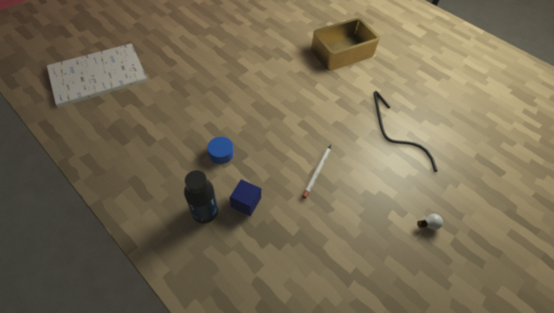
camera range to the bottle @ (x=200, y=197)	485 millimeters
measured depth of the cylinder @ (x=220, y=150)	603 millimeters
the cube @ (x=245, y=197) depth value	539 millimeters
depth order pixel (x=61, y=36) vs pixel (x=268, y=244) - farther	Pixel (x=61, y=36)
